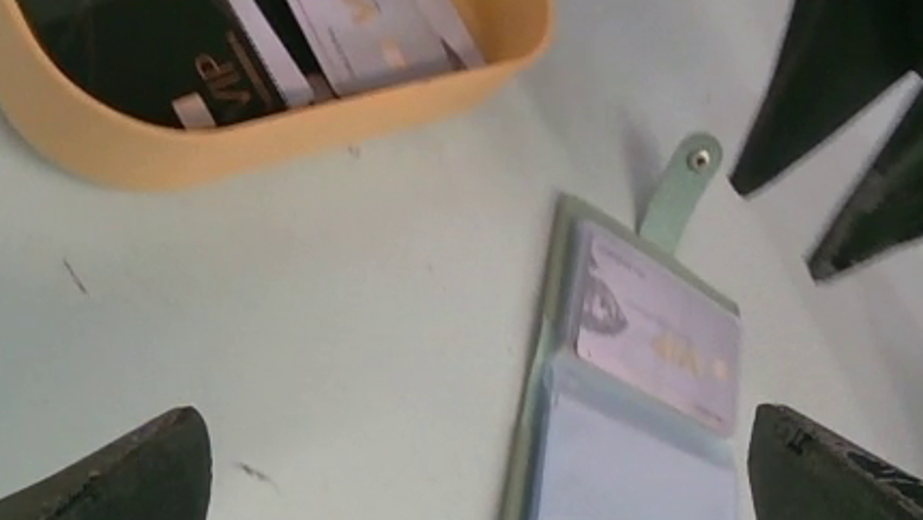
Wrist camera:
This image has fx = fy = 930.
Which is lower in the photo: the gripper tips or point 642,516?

Point 642,516

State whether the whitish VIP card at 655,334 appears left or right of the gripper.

Right

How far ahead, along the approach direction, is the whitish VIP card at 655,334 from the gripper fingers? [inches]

Roughly 5.6 inches

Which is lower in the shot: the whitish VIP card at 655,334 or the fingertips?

The fingertips

